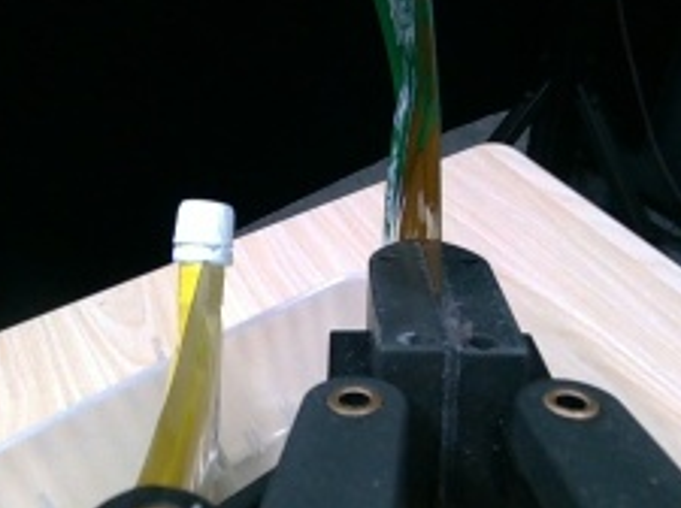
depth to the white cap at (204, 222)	9 inches
